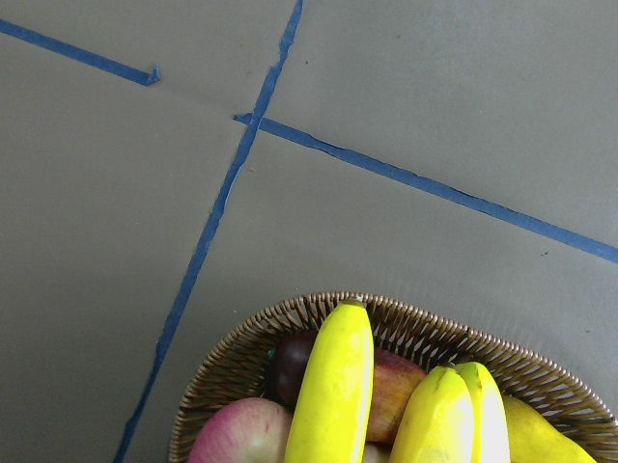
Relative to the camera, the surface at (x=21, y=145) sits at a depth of 0.36 metres.
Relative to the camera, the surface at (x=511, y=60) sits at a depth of 0.34 metres.
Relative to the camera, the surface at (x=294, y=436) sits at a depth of 0.24 metres.
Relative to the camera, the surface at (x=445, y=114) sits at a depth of 0.34 metres.
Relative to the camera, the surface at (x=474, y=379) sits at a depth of 0.27 metres.
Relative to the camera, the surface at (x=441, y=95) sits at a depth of 0.34 metres.
